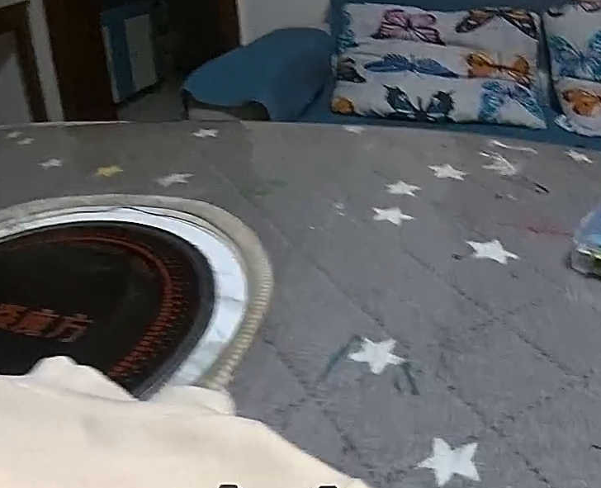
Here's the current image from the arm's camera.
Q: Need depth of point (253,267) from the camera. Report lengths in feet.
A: 1.1 ft
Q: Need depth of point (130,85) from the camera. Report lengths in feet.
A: 11.0 ft
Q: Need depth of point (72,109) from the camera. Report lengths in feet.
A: 8.4 ft
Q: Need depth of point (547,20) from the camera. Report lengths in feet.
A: 5.6 ft
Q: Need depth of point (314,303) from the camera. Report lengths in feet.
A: 1.0 ft
